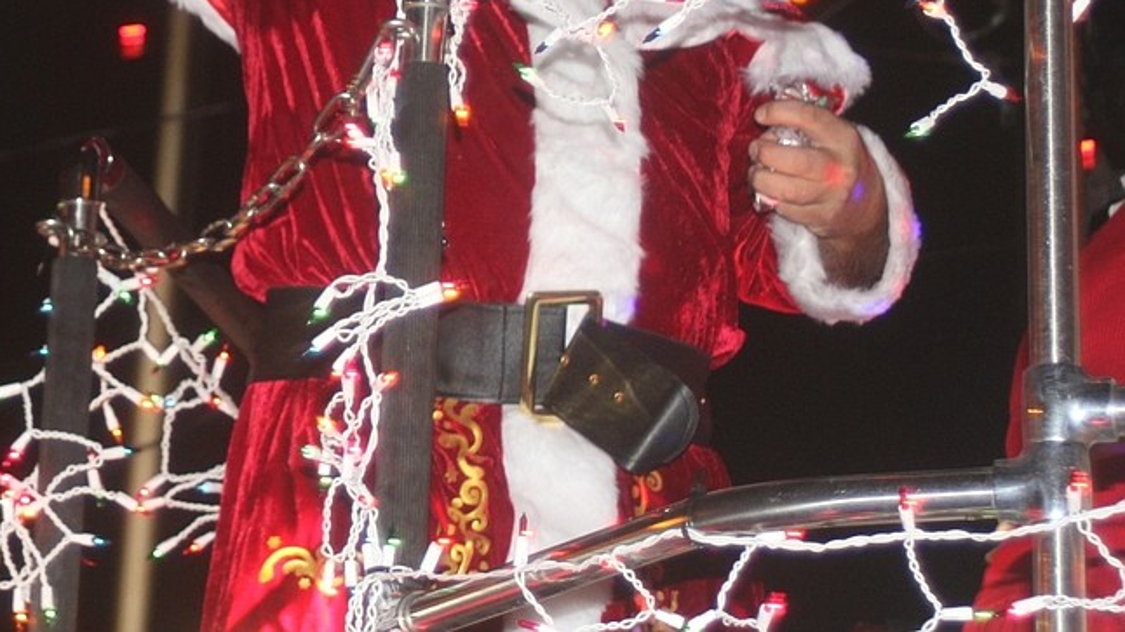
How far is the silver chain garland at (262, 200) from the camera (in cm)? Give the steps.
Edge pixels: (45, 241), (405, 33)
Actual span ≈ 35.2 cm
Span in the image = √((405 − 45)² + (241 − 33)²) = 416 px
Focal length ≈ 7130 px
Distance = focal length × actual span ÷ span in the image = 7130 × 35.2 ÷ 416 = 603.3 cm
